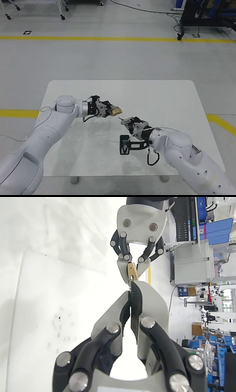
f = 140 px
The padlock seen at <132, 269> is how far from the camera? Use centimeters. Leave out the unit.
20.2
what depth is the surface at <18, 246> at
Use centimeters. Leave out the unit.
22.2
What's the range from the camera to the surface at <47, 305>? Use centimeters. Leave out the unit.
25.6
